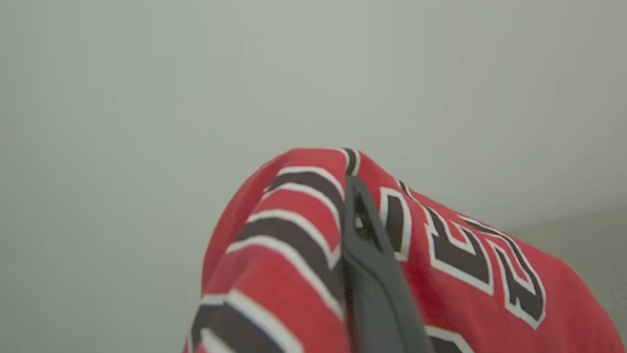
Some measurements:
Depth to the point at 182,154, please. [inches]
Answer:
approx. 24.7 in
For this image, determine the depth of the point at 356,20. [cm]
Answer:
approx. 59.0 cm
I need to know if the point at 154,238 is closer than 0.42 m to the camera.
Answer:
nope
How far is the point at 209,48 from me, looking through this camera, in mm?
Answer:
approx. 588 mm
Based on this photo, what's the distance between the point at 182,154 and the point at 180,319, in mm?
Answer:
approx. 288 mm
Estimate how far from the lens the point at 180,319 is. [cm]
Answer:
approx. 70.7 cm
